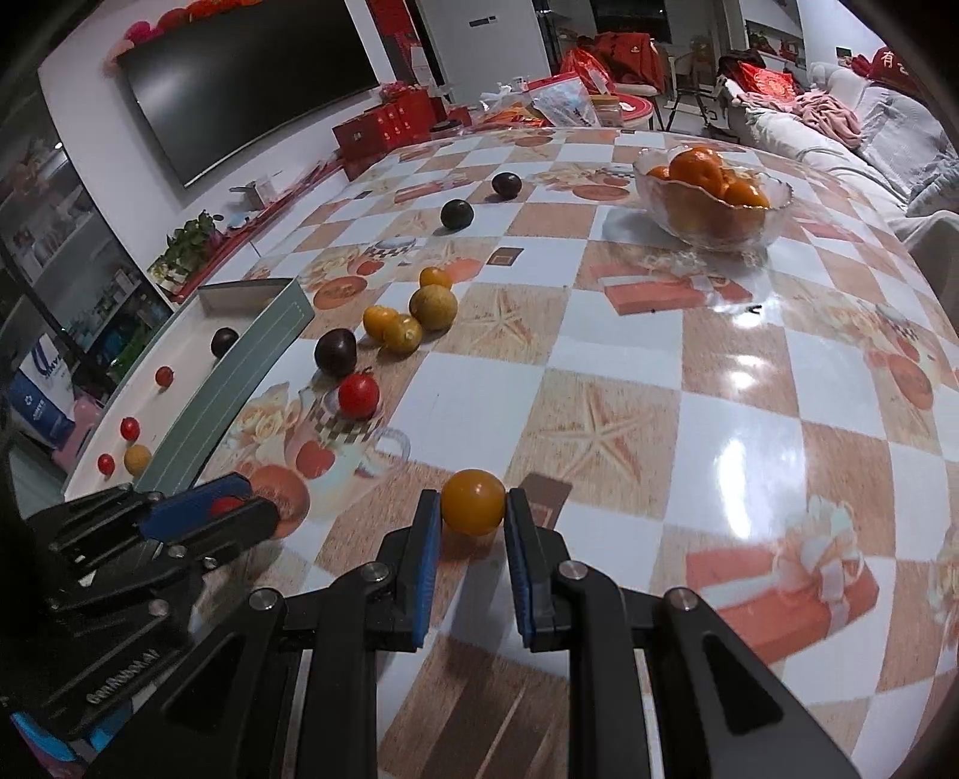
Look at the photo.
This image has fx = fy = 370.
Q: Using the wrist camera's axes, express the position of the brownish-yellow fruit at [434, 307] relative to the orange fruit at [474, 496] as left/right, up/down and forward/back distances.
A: left: 2.1cm, then up: 8.4cm, then forward: 8.0cm
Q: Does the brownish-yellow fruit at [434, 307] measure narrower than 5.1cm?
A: yes
